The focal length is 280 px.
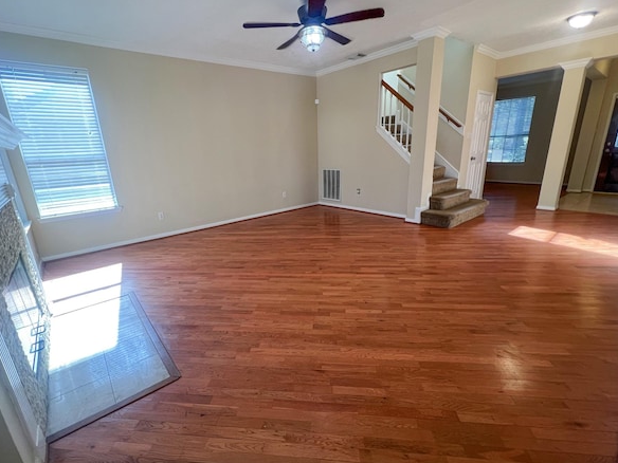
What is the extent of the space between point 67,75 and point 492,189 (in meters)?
8.84

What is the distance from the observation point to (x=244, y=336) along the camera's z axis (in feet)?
6.59

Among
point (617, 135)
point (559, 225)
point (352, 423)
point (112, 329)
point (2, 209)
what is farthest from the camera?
point (617, 135)

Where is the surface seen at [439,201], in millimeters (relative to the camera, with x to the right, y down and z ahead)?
(2015, -466, 4524)

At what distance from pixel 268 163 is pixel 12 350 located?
4587 mm

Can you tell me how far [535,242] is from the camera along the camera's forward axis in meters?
3.69

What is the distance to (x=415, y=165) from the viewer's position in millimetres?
4430

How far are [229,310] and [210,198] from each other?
2.86m

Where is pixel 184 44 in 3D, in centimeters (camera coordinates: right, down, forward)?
(-166, -248, 375)

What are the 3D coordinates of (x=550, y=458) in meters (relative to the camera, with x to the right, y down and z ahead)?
(1.00, 0.94, 1.22)

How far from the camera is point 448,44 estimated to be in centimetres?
504

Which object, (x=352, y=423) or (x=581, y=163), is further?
(x=581, y=163)

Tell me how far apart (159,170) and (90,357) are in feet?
9.72

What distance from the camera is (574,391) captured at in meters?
1.54

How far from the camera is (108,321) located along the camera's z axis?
220 cm

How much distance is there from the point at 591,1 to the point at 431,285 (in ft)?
12.1

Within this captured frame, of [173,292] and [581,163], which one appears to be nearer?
[173,292]

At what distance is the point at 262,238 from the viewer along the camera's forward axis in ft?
13.8

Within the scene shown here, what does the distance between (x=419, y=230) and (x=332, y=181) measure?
235 cm

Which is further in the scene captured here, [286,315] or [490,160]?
[490,160]

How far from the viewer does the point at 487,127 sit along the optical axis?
18.6 feet

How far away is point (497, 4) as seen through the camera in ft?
10.7

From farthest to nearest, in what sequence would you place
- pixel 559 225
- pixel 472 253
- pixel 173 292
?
1. pixel 559 225
2. pixel 472 253
3. pixel 173 292
